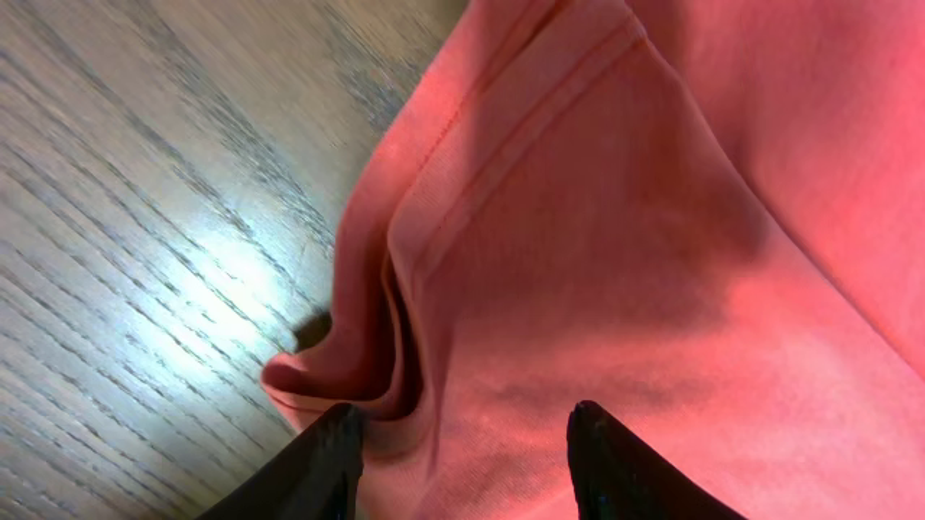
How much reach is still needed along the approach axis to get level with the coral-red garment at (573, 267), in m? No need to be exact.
Around 0.05 m forward.

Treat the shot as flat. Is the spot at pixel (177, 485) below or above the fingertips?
The spot at pixel (177, 485) appears below the fingertips in the shot.

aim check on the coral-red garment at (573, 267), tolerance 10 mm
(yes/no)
No.

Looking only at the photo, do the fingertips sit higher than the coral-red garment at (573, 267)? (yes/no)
No.

